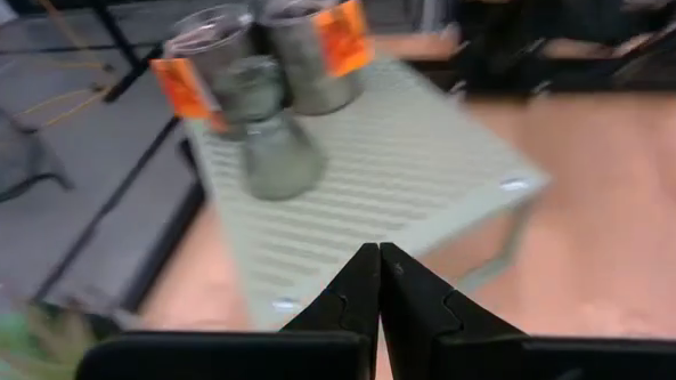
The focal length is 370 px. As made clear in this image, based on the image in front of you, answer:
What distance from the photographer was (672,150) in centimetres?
40.8

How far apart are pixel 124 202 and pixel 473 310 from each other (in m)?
2.042

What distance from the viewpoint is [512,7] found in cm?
30.5

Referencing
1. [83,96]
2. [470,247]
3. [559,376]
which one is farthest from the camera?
[83,96]

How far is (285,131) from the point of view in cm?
28.2

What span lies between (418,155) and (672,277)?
0.256 m

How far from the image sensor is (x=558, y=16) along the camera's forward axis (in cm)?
29.4

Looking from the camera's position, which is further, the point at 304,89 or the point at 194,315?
the point at 194,315

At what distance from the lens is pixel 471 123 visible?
0.980 feet

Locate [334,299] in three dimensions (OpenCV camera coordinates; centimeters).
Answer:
(-0.1, 2.1, 6.9)

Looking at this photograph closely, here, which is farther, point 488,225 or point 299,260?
point 488,225

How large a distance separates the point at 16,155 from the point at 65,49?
6.378ft

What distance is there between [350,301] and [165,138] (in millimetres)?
2280

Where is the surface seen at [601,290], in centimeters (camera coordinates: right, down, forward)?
(23.5, 9.0, 32.3)

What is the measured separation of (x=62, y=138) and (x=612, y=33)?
281.0 cm

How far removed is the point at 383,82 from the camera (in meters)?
0.360

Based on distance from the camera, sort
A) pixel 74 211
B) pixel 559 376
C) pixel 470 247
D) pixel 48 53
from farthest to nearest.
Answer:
pixel 48 53, pixel 74 211, pixel 470 247, pixel 559 376

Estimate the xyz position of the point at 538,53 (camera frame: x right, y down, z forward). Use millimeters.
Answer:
(274, -187, 500)

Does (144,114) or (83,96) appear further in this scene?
(83,96)

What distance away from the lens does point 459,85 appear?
52.2cm

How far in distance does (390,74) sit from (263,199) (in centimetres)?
18.2

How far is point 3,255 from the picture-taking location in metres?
1.714

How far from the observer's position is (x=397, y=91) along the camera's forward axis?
34.6cm
